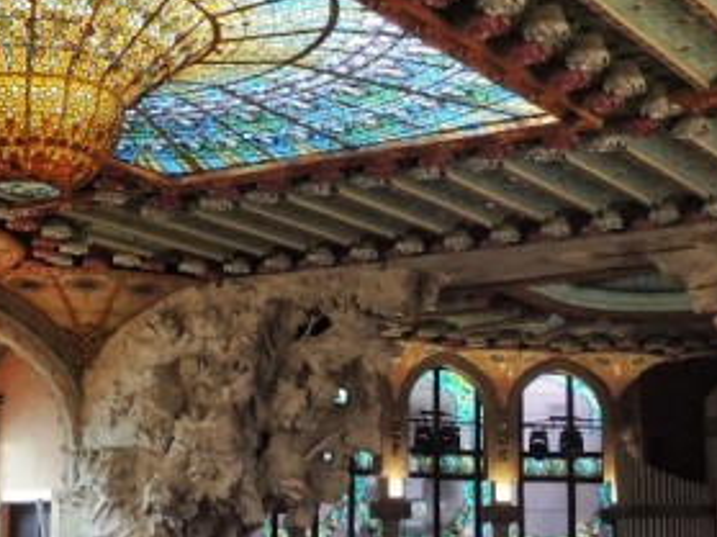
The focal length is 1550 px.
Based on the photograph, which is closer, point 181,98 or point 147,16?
point 147,16

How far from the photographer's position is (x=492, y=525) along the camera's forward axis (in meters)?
24.5

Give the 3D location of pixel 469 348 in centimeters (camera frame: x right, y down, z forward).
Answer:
(173, 125, 2437)

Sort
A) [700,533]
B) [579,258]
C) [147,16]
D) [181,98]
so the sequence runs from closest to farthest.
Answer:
[147,16] → [181,98] → [579,258] → [700,533]

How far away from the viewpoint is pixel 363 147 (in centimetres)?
1430

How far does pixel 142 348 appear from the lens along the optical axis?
20225 millimetres

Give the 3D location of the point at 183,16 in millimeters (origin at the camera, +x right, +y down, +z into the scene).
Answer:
(-1190, -1713, 10539)

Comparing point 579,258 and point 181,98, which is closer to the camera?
point 181,98

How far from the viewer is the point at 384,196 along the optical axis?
1628 centimetres

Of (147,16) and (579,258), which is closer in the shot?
(147,16)

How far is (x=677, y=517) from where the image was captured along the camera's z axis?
22954 mm

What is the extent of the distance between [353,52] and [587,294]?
11.7 meters

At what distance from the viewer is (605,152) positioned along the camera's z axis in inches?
575

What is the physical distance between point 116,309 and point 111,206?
4.55 metres

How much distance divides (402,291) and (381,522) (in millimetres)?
5863

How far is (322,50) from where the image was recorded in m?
11.6

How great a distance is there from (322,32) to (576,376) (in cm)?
1457

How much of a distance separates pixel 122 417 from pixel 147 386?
0.80 meters

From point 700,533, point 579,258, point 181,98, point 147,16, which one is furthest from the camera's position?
point 700,533

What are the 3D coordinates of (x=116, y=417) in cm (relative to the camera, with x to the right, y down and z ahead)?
(-321, 198, 2047)

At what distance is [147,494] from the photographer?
776 inches

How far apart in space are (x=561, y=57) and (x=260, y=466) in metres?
9.55

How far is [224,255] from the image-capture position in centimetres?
1948
